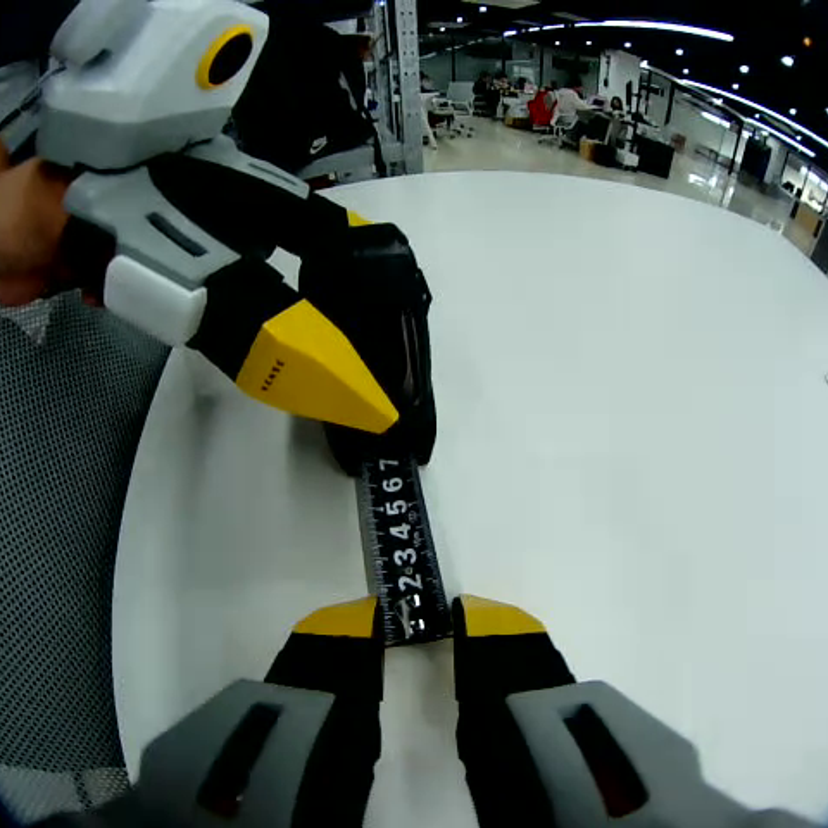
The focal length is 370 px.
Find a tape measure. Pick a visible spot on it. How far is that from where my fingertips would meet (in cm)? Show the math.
Where the fingertips would meet: at (431, 592), depth ≈ 12.5 cm
Tape measure: at (402, 564), depth ≈ 11.5 cm
Ahead = object depth - fingertip depth = 11.5 - 12.5 = -1.0 cm
Right of the fingertips ≈ -1.0 cm
Down from the fingertips ≈ -1.6 cm
Distance = √(ahead² + right² + down²) = √((-1.0)² + (-1.0)² + (-1.6)²) = 2.1 cm
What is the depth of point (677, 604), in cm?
11.3
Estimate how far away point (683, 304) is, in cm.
23.2
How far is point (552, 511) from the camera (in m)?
0.143
